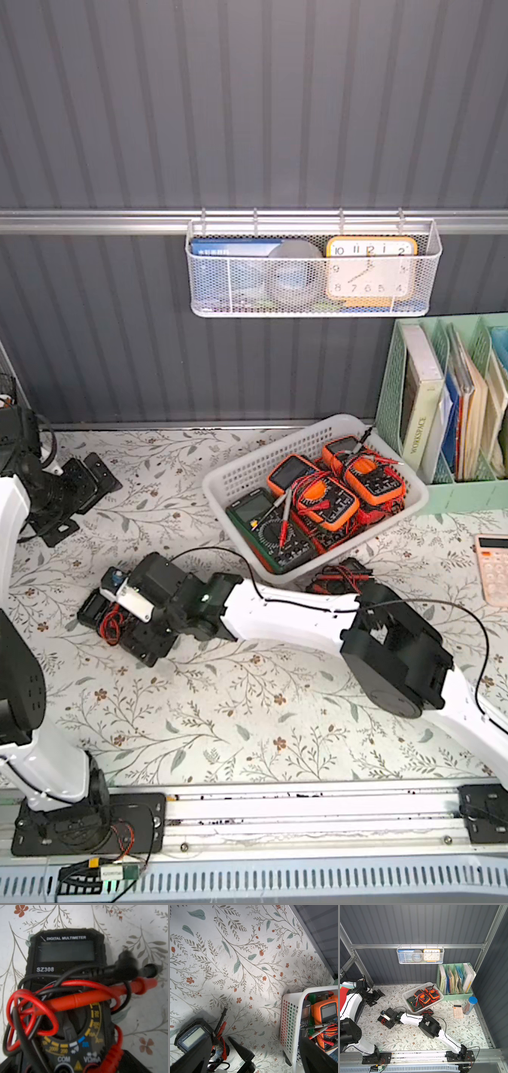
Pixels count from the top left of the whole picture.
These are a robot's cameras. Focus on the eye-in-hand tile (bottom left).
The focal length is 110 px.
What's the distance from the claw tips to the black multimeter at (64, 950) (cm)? 8.5 centimeters
